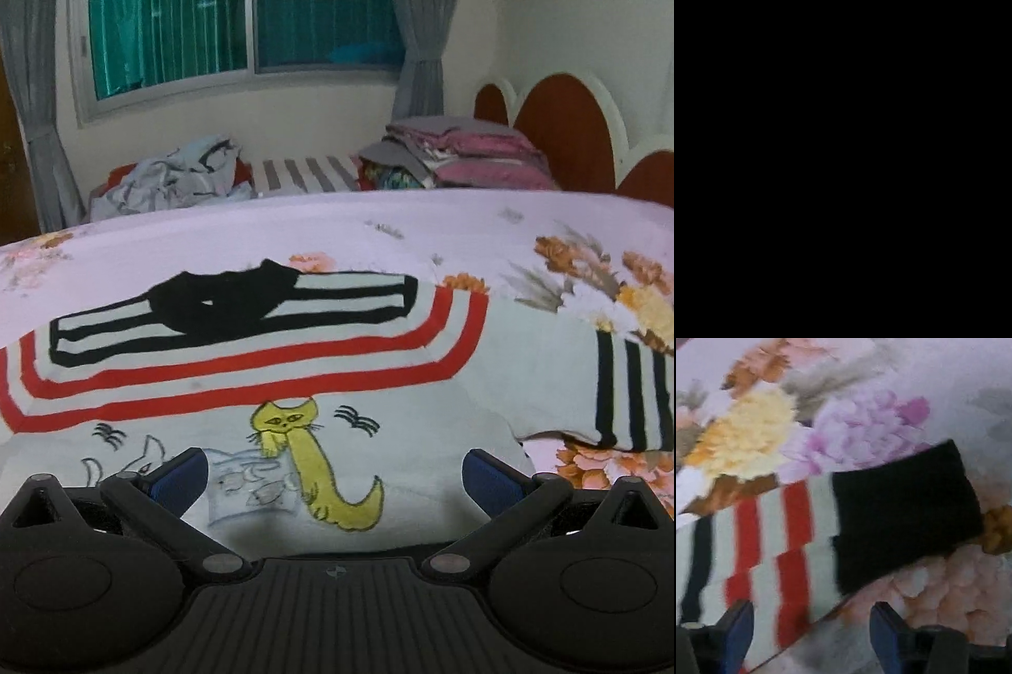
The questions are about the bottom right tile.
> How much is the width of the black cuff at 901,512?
76mm.
